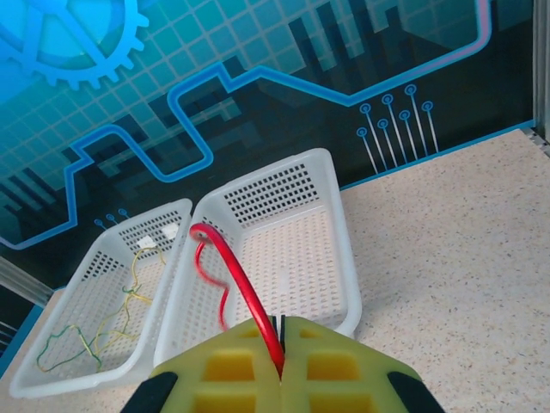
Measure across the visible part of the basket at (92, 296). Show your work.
Actual span ≈ 35.3 cm
Opposite edges: (71, 391), (185, 199)
Apparent span = √((185 - 71)² + (391 - 199)²) = 223 px
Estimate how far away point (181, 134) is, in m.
0.60
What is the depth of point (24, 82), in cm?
54.4
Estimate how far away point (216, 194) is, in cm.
62.7
